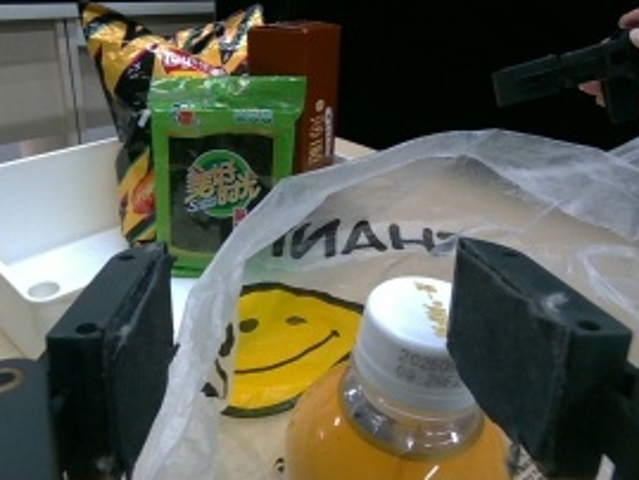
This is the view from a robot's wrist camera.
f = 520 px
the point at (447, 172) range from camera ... 27.9 centimeters.
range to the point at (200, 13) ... 162.4 centimeters.
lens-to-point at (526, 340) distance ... 7.7 centimeters.
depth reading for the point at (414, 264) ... 27.4 centimeters.
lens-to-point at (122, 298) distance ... 7.7 centimeters.
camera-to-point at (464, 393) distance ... 11.7 centimeters.
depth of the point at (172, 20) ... 165.2 centimeters.
